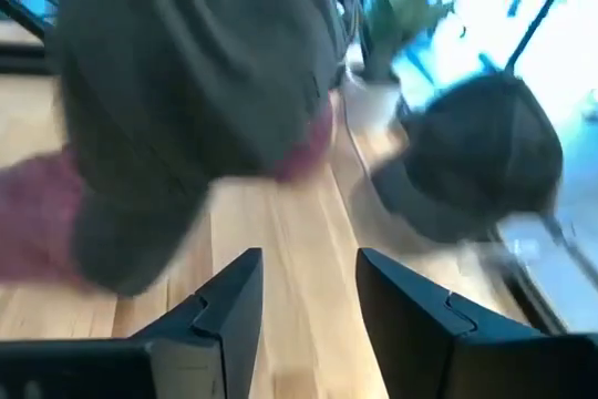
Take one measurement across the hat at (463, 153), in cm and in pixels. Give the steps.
Physical size ≈ 14.2 cm
Edges: (442, 94), (489, 227)
Apparent size = sqrt((489 - 442)^2 + (227 - 94)^2) = 141 px
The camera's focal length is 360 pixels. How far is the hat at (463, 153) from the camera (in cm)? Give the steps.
Distance from the camera = focal length * physical size / apparent size = 360 * 14.2 / 141 = 36.3 cm
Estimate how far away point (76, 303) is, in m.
0.325
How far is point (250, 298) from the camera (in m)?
0.081
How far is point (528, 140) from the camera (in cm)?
31.8
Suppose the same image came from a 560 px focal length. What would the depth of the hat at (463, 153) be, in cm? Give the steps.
Distance from the camera = focal length * physical size / apparent size = 560 * 14.2 / 141 = 56.4 cm
